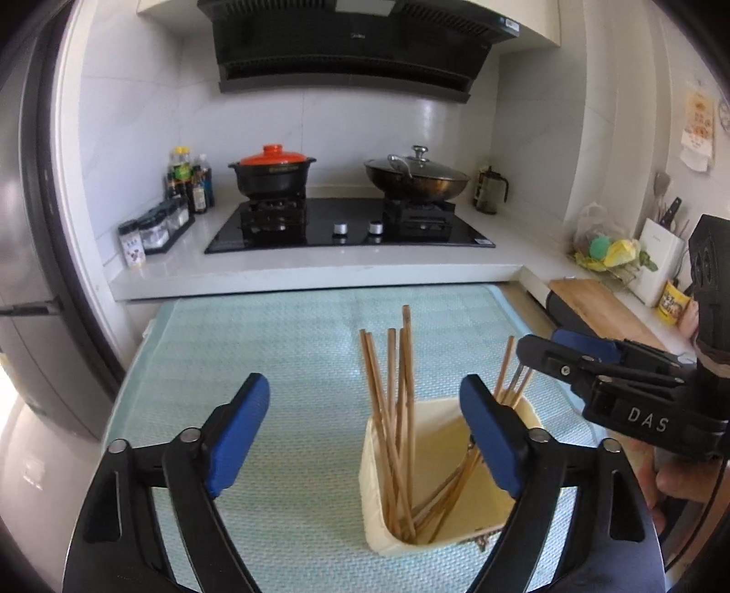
Question: Point x=370, y=507 is how far from the camera, in cm? Leave out the unit.
Answer: 19.7

Question: depth of point x=562, y=325
[cm] Leave out the unit.
Answer: 50.0

Question: I'd like the distance from the camera to point x=164, y=285. [cm] Leave out the unit.
Answer: 50.4

